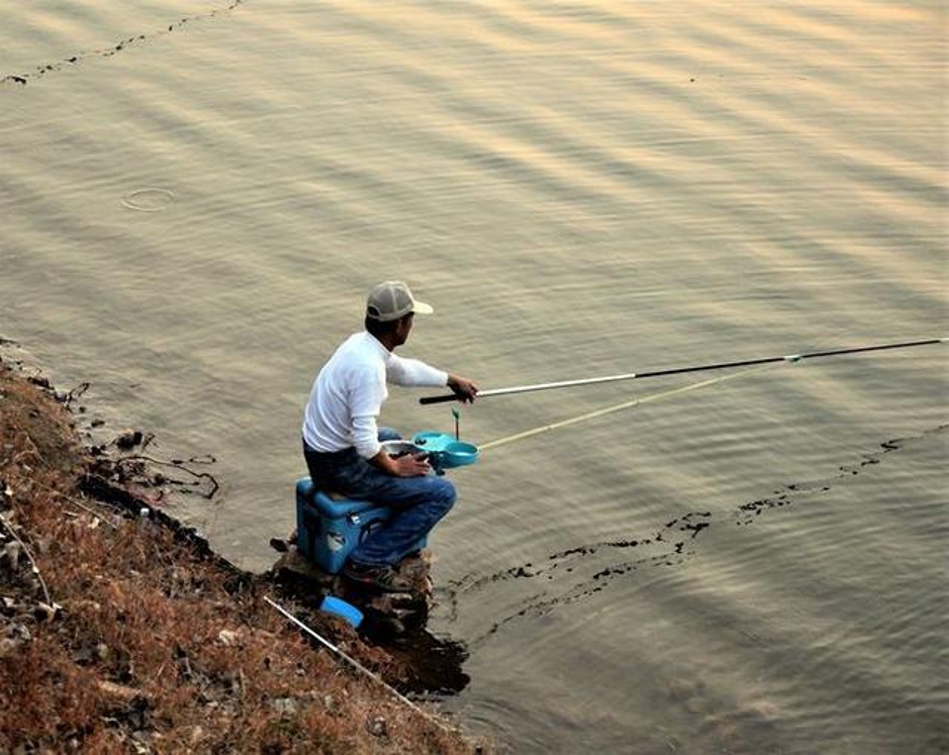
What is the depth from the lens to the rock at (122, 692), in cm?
762.1
